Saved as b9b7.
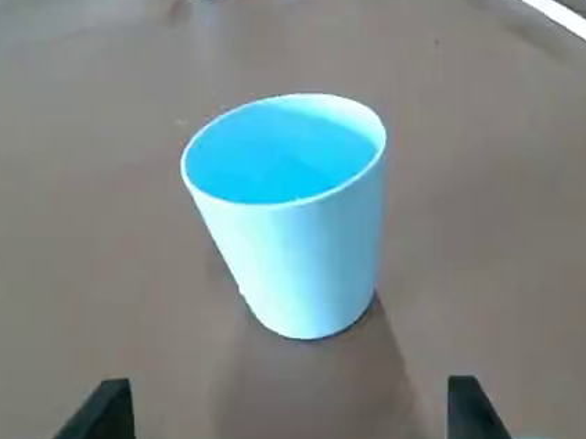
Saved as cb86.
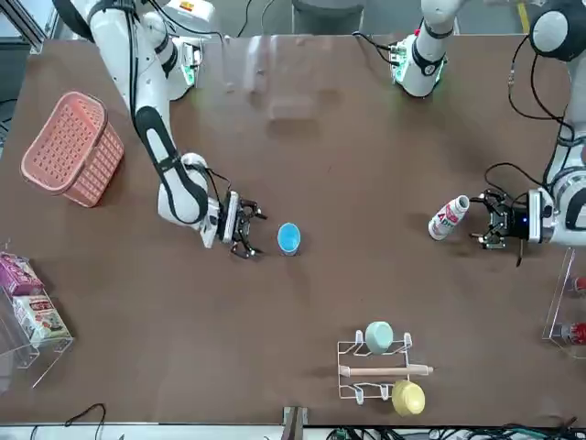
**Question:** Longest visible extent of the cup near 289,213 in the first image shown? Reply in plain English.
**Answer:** Roughly 10.1 centimetres.

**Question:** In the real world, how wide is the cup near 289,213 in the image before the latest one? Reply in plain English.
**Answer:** About 6.8 centimetres across.

